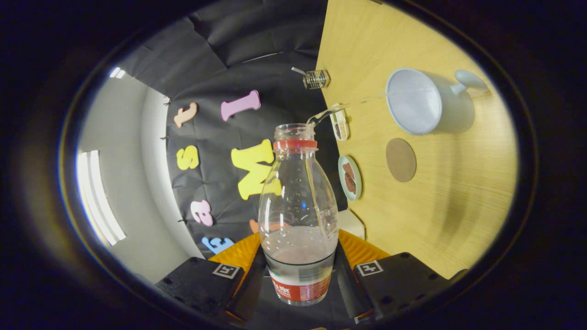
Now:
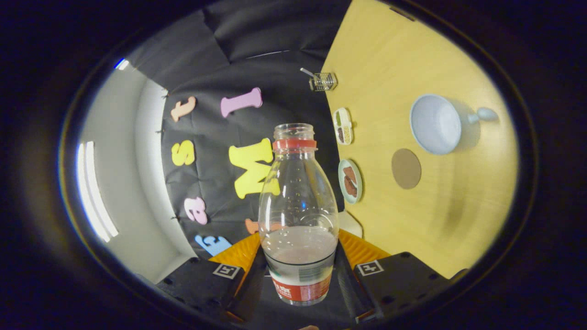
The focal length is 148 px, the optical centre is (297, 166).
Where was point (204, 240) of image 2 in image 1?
[211, 242]
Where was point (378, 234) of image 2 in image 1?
[380, 233]
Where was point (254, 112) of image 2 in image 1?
[253, 114]
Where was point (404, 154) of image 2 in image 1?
[397, 144]
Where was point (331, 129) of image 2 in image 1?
[330, 126]
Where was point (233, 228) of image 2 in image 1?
[238, 230]
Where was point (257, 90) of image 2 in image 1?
[254, 92]
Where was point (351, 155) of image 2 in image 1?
[349, 151]
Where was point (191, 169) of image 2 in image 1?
[195, 173]
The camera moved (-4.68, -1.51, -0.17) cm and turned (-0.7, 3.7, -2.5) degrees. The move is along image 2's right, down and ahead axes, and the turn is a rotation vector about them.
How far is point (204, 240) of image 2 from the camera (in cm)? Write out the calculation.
Same point in image 1: (211, 242)
Lens distortion: too large to triangulate
Depth by eye ≈ 79.7 cm
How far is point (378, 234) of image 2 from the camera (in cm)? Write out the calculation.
Same point in image 1: (380, 233)
Lens distortion: too large to triangulate
Depth by eye ≈ 42.1 cm
